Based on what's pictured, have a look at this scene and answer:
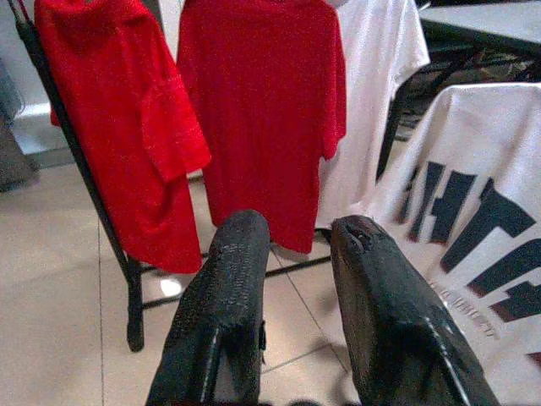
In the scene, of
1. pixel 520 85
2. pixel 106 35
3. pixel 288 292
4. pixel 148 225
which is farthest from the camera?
pixel 288 292

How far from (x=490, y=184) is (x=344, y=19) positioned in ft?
1.71

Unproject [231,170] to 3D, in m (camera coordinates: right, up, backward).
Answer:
(-0.112, 0.086, -0.884)

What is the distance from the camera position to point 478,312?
385 mm

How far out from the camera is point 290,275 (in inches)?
42.58

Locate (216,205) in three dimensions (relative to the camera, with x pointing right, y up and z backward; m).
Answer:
(-0.167, -0.006, -0.994)

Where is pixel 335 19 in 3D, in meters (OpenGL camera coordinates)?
(0.112, 0.342, -0.629)

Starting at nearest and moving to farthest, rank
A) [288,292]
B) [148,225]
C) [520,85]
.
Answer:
1. [520,85]
2. [148,225]
3. [288,292]

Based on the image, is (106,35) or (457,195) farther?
(106,35)

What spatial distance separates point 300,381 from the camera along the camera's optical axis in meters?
0.83

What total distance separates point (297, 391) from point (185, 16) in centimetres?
88.3

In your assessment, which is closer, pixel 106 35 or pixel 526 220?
pixel 526 220

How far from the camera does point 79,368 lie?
0.84 m

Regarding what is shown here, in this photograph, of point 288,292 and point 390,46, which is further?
point 288,292

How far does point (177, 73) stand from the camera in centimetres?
58.2

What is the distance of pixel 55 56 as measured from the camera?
0.65 metres

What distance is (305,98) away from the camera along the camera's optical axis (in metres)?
0.71

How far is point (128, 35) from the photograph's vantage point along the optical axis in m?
0.56

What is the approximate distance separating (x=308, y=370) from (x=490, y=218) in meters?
0.66

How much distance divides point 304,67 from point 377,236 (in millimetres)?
666

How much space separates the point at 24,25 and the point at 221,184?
51.4 centimetres

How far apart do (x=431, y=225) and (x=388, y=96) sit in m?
0.45

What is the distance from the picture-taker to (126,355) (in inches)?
33.93
